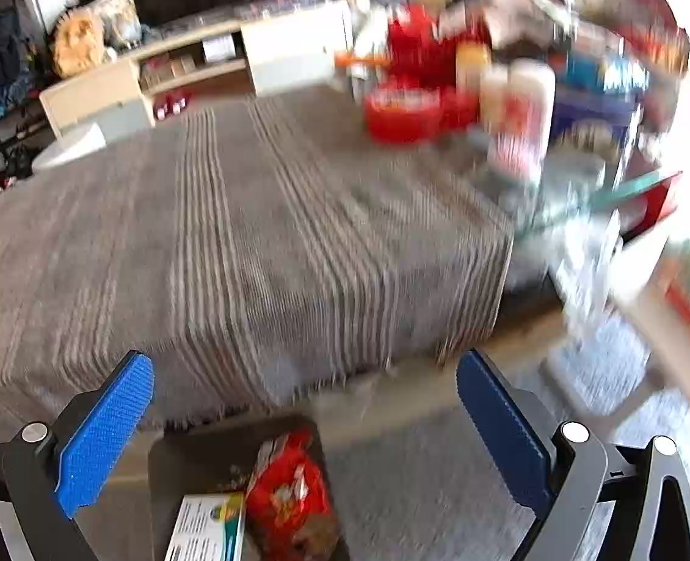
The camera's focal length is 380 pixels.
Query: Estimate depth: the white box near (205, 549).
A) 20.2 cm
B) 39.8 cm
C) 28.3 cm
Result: C
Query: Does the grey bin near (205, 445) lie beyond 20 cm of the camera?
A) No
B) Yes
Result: B
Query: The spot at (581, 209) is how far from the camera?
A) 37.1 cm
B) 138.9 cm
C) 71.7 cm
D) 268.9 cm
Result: A
